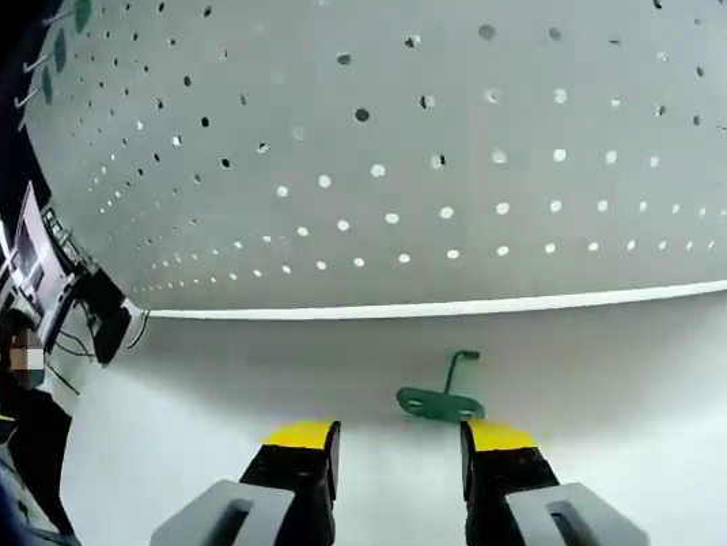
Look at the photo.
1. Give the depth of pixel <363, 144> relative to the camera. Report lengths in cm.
10.9 cm
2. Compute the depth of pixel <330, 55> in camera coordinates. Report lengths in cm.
8.3 cm
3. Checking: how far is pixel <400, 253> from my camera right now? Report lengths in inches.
5.8 in
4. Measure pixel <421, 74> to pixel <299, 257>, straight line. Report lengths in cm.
11.9 cm
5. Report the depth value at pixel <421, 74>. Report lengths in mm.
83 mm
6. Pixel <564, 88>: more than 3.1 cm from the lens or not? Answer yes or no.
yes
